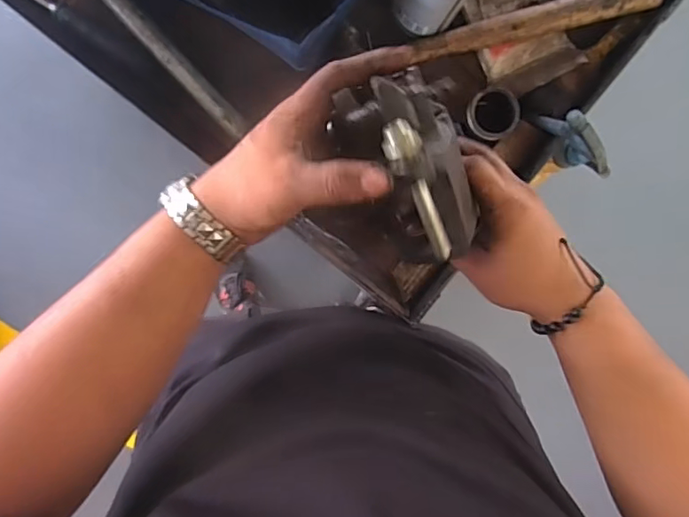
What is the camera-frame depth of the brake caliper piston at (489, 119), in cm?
54.0
